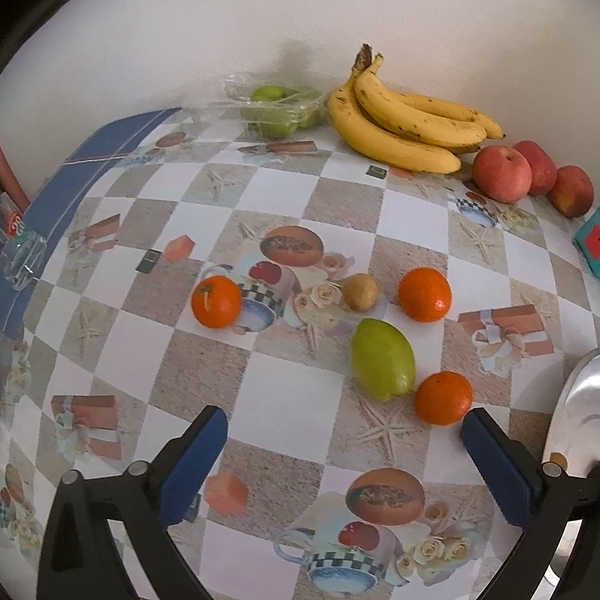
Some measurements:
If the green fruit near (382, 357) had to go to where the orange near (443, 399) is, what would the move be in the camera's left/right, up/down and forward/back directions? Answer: Right 38 mm, then down 26 mm, then back 3 mm
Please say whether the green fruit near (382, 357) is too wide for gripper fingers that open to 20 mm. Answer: Yes
